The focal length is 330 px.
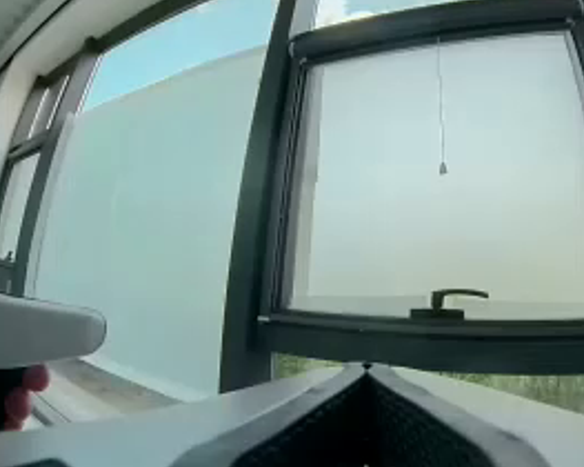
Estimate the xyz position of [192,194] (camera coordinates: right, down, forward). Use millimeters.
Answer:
(-340, -127, 1140)

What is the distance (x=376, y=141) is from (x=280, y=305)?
19.61 inches

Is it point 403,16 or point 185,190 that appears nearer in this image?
point 403,16

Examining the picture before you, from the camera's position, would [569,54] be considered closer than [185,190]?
Yes

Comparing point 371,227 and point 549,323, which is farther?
point 371,227

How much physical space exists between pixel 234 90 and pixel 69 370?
1.40 metres

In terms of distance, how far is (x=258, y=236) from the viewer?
33.57 inches

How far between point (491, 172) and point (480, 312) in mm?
328

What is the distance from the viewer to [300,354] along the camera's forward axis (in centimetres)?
79.0

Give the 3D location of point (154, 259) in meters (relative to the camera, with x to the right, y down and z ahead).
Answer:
(-0.489, 0.094, 1.194)

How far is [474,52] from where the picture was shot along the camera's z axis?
752 millimetres

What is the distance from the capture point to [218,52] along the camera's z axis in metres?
1.30

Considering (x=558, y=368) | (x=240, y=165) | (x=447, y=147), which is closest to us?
(x=558, y=368)

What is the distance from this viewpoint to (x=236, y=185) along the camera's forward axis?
3.393 feet

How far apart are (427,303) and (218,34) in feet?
4.49

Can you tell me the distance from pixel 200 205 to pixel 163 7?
1.33m

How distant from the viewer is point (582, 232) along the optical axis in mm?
552

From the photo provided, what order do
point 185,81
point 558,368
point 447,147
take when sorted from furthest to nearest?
1. point 185,81
2. point 447,147
3. point 558,368

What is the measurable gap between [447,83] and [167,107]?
1101 millimetres

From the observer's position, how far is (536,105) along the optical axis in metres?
0.64

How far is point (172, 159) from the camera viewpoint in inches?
48.94

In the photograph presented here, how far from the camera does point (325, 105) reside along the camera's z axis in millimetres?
961

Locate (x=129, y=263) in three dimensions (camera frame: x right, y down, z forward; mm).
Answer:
(-620, 119, 1271)
